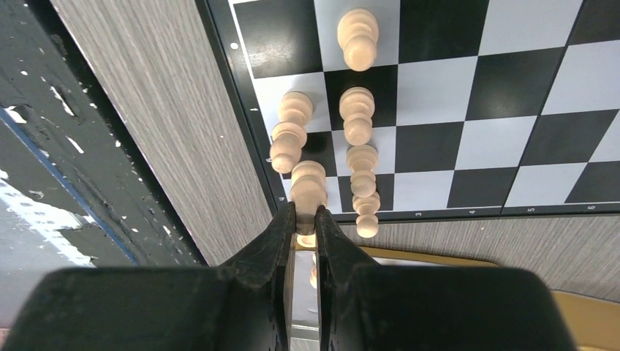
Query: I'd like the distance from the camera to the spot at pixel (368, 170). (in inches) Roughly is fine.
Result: About 6 in from the camera.
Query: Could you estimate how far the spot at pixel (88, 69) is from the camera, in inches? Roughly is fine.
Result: I'd estimate 7 in.
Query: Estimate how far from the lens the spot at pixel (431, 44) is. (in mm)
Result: Around 126 mm.
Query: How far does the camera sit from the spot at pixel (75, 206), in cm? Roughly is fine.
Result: 24 cm or so.
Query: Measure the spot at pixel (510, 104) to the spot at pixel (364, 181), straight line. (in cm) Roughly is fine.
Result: Just about 7 cm.
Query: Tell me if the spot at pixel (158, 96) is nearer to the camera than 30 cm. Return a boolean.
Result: True
